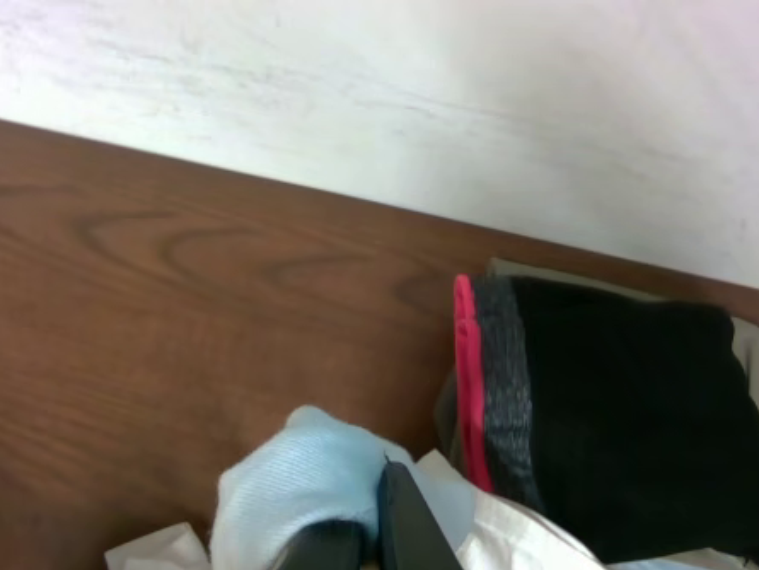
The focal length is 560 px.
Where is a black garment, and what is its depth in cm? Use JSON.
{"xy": [650, 458], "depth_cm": 41.8}
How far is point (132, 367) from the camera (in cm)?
50.6
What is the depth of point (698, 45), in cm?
34.9
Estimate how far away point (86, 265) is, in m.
0.55
